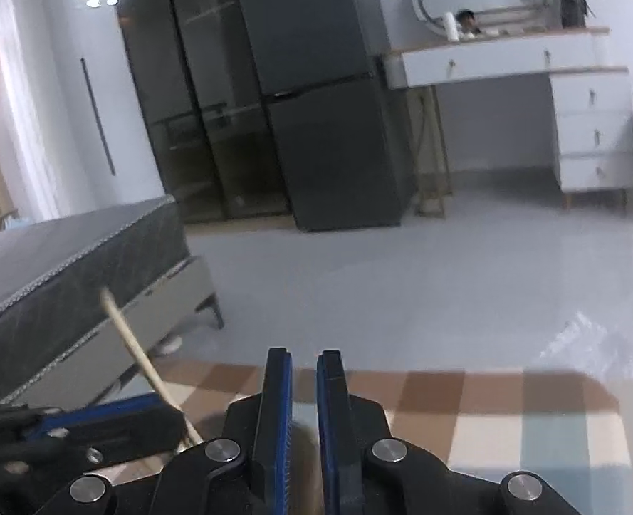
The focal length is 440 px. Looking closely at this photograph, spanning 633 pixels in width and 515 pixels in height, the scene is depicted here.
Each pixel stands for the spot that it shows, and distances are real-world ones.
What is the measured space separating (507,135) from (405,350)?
55.40 inches

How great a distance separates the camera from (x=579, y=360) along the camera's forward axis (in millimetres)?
817

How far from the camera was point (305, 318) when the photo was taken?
131.4 centimetres

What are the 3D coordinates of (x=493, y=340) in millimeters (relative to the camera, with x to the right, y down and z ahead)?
(434, 204, 1009)

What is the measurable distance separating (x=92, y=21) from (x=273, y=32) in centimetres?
128.3

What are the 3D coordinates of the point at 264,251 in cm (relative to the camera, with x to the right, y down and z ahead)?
(-22.2, -2.7, 188.1)

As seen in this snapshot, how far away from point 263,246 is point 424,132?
0.941 meters

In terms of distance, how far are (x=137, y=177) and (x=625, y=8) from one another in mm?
2718

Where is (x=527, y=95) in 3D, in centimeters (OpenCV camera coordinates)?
(101.1, -76.4, 181.8)

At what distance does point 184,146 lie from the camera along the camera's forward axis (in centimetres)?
215.7

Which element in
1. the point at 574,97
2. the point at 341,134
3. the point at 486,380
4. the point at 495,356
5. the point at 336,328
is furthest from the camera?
the point at 341,134

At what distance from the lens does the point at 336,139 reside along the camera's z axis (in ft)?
5.692

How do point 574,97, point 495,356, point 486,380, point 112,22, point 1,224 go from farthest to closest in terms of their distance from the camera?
point 1,224 → point 112,22 → point 574,97 → point 495,356 → point 486,380

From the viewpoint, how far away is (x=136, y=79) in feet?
6.852

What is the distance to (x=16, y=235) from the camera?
142.0 cm

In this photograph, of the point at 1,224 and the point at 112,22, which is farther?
the point at 1,224

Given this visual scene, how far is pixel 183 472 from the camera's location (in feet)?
0.226

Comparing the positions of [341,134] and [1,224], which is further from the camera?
[1,224]

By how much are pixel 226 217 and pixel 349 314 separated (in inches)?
46.88

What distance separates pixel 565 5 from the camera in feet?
4.748

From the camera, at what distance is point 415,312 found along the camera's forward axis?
1210 mm

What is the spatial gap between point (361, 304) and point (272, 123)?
91.1 cm
